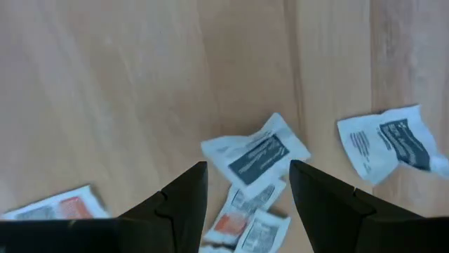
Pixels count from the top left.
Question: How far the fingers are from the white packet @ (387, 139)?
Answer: About 0.094 m.

